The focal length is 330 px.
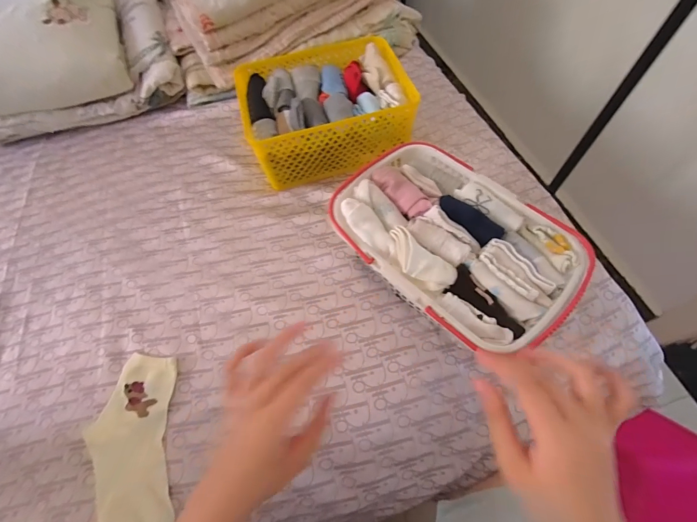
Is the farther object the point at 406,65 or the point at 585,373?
the point at 406,65

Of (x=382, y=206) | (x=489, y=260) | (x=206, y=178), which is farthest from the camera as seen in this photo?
(x=206, y=178)

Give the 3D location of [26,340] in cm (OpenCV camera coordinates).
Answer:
(-46.4, 11.5, 47.0)

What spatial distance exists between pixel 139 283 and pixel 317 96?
425 millimetres

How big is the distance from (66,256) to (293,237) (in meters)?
0.377

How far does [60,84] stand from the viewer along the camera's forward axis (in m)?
0.592

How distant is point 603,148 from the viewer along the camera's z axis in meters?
0.900

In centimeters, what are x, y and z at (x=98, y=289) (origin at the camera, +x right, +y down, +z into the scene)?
(-38.5, 4.3, 50.2)

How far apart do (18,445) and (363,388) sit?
0.432 metres

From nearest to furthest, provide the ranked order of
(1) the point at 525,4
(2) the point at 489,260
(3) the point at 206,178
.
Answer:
1. (2) the point at 489,260
2. (3) the point at 206,178
3. (1) the point at 525,4

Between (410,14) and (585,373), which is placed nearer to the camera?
(585,373)

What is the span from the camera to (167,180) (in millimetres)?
604

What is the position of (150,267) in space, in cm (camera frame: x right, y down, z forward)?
(-31.0, 1.1, 51.1)

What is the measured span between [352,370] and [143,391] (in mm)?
272

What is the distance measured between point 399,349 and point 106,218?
0.543 m

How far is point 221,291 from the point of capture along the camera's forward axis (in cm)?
49.0

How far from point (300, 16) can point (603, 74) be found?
77.2 centimetres

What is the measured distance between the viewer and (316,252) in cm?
50.9

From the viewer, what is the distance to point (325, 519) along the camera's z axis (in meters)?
0.395

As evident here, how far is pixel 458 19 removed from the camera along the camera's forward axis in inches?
49.30

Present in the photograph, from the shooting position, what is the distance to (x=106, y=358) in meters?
0.452

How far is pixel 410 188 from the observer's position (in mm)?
423

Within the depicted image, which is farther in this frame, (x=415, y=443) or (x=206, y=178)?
(x=206, y=178)
